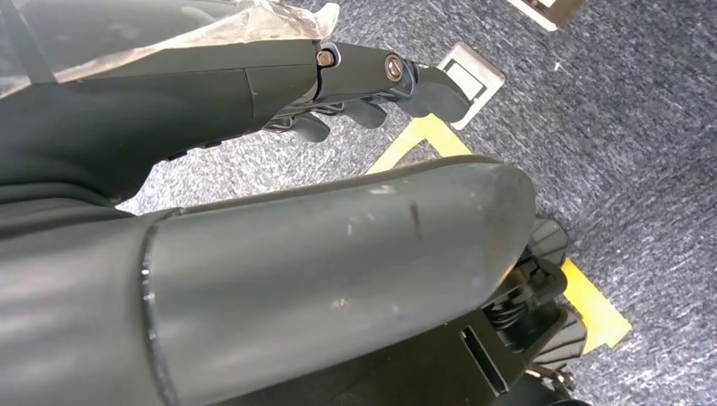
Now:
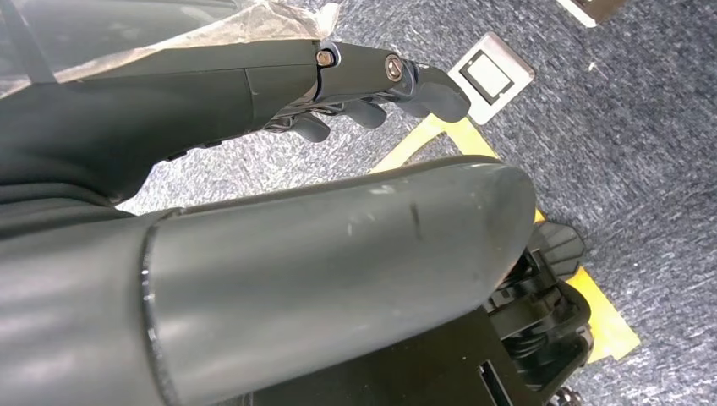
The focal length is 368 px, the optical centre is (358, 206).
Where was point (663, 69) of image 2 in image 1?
[622, 64]
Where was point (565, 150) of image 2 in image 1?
[540, 147]
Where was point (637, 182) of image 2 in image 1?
[610, 171]
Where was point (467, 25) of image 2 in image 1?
[438, 37]
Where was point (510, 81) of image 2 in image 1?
[483, 86]
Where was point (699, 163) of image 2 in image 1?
[666, 149]
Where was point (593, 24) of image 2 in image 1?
[555, 27]
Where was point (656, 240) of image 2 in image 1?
[635, 226]
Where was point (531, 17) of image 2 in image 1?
[497, 25]
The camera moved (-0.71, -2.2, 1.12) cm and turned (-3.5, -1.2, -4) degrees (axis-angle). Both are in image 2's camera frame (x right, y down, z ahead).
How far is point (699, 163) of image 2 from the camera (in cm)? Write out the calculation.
Same point in image 1: (666, 149)
Lens distortion: small
Corrected for the turn = (666, 149) rotated by (3.5, 1.2, 4) degrees = (687, 147)
Disparity in y = 147 − 163 = -16 px
Pixels from centre = 147 − 206 = -59 px
Depth = (focal length × move down − pixels from centre × move ahead) ÷ disparity = (368 × (-2.2) − (-59) × 1.12) ÷ (-16) = (-809.6 − (-66.08)) ÷ (-16) = -743.52 ÷ (-16) = 46.5 cm
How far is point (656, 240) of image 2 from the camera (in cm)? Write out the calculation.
Same point in image 1: (635, 226)
Lens distortion: small
Corrected for the turn = (635, 226) rotated by (3.5, 1.2, 4) degrees = (645, 223)
Disparity in y = 223 − 240 = -17 px
Pixels from centre = 223 − 206 = 17 px
Depth = (focal length × move down − pixels from centre × move ahead) ÷ disparity = (368 × (-2.2) − 17 × 1.12) ÷ (-17) = (-809.6 − 19.04) ÷ (-17) = -828.64 ÷ (-17) = 48.7 cm
